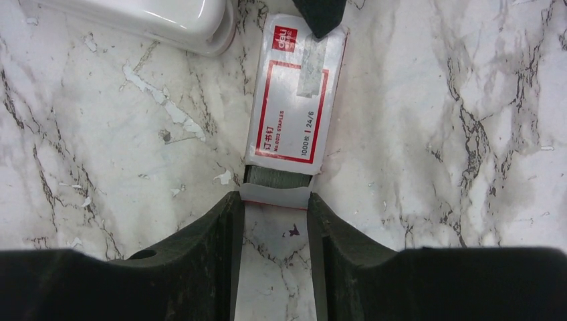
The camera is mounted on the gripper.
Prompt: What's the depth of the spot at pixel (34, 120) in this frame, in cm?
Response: 15.0 cm

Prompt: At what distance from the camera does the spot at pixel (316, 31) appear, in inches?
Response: 4.7 in

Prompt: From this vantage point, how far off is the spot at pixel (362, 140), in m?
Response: 0.149 m

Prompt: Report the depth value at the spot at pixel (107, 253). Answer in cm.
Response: 15.9 cm

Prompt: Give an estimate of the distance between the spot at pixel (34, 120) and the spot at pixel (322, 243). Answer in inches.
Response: 6.4 in

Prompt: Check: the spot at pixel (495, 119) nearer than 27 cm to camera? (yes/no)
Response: yes

